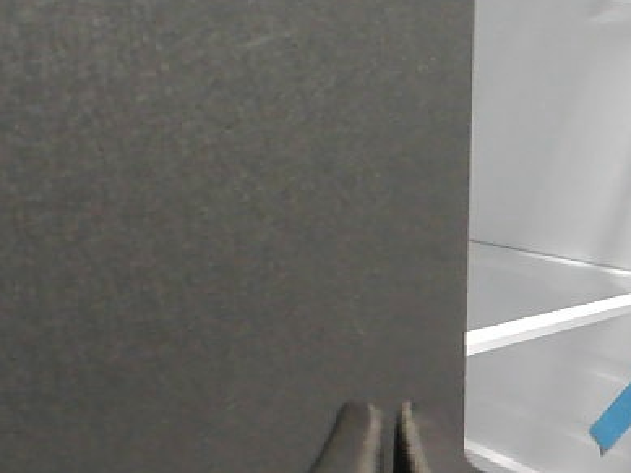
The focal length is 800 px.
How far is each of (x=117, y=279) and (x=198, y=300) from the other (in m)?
0.02

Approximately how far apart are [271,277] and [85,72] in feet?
0.22

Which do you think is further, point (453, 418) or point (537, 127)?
point (537, 127)

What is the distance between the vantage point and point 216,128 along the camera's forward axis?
7.26 inches

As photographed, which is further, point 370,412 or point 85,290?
point 85,290

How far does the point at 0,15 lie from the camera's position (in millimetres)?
152

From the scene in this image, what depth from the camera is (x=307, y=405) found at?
0.22 meters

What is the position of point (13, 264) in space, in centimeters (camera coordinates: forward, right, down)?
(16.1, -5.8, 0.5)

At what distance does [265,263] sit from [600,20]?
542 mm

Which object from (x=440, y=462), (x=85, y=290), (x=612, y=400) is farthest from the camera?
(x=612, y=400)

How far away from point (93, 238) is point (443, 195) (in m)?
0.11

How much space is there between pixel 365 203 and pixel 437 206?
2.7 cm

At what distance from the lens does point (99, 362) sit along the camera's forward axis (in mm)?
176

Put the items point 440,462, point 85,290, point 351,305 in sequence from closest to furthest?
point 440,462, point 85,290, point 351,305

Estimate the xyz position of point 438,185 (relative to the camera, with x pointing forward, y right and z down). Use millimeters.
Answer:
(231, 36, -15)

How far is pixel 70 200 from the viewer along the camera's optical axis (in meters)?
0.17

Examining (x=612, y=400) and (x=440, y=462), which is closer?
(x=440, y=462)

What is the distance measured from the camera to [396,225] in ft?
0.74

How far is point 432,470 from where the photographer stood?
0.09 m

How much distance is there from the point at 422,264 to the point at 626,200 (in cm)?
46.1

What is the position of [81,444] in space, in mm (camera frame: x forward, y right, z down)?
(178, -50, 45)

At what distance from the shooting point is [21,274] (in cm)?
16.2

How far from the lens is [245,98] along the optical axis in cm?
18.8
